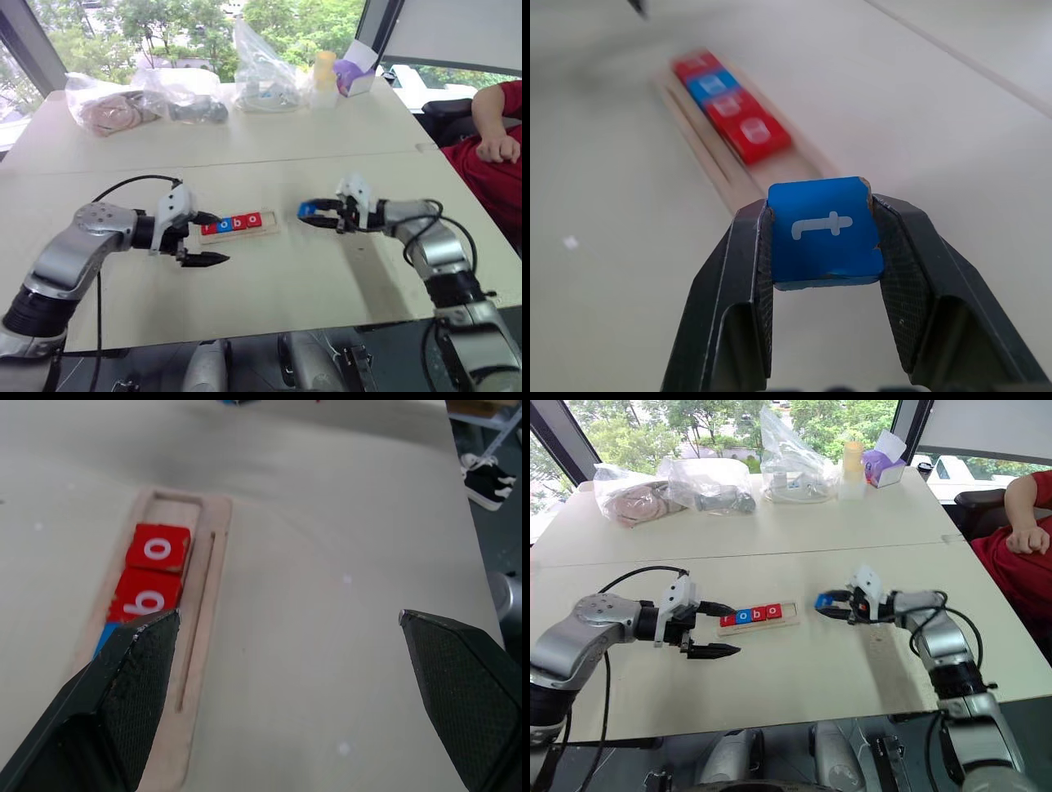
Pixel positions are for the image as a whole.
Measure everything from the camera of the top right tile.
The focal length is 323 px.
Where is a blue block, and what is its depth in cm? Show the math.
Position in the image: (827, 231)
Endpoints: (821, 179), (829, 284)
Apparent size = sqrt((829 - 821)^2 + (284 - 179)^2) = 105 px
Actual size ≈ 3.2 cm
Depth = focal length * actual size / apparent size = 323 * 3.2 / 105 = 9.8 cm
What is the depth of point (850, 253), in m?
0.087
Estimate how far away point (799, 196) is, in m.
0.098
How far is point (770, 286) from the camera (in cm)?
8.2
